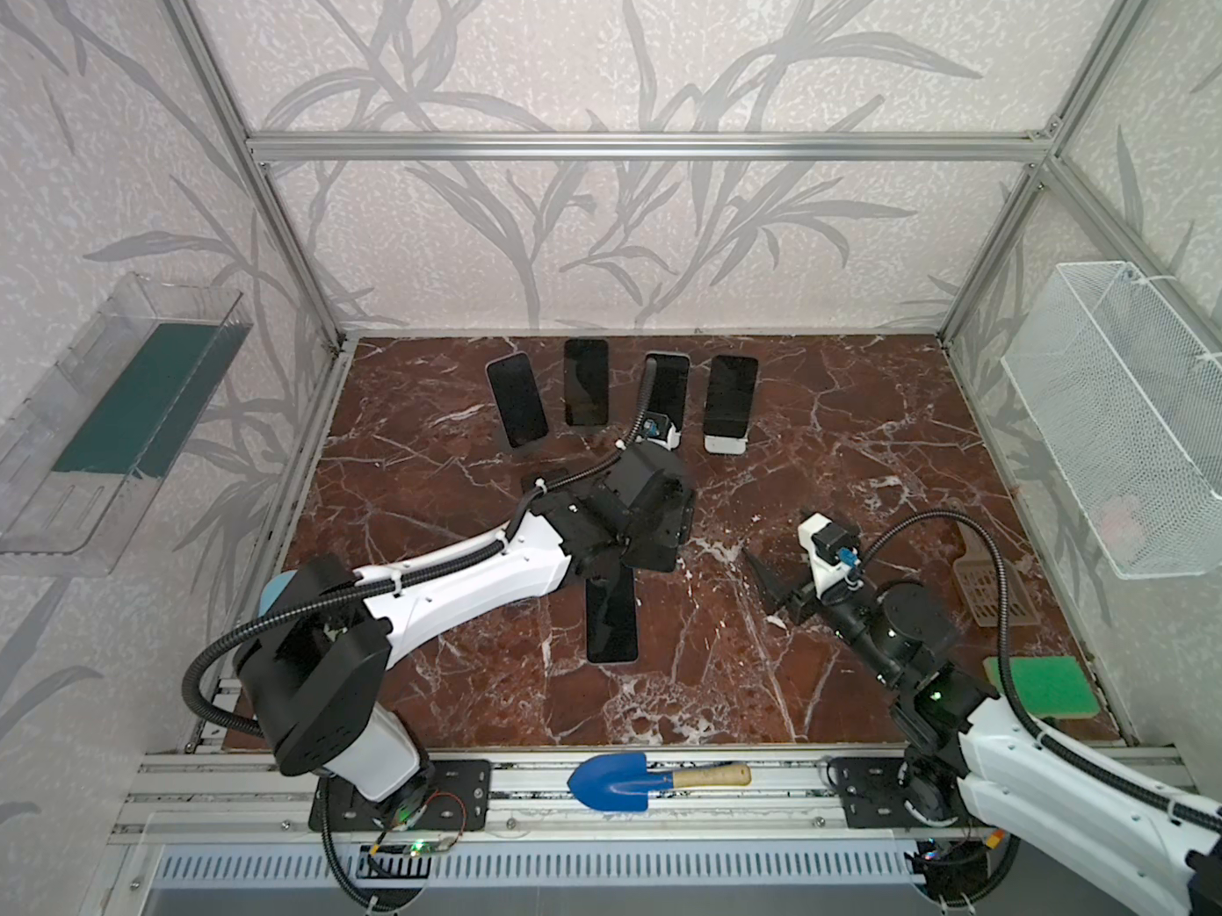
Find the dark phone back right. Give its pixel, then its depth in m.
(725, 419), 1.047 m
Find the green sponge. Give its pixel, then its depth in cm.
(1058, 681), 82.6 cm
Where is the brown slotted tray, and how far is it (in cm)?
(1017, 609), 89.9 cm
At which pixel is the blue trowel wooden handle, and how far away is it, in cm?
(625, 783), 78.4 cm
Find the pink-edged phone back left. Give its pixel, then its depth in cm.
(512, 378), 99.1 cm
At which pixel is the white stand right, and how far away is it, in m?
(714, 443), 1.075 m
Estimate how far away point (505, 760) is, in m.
0.794
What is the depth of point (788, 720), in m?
0.814
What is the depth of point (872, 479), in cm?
104.4
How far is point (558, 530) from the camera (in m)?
0.585
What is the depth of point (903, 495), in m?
1.026
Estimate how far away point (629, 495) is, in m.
0.630
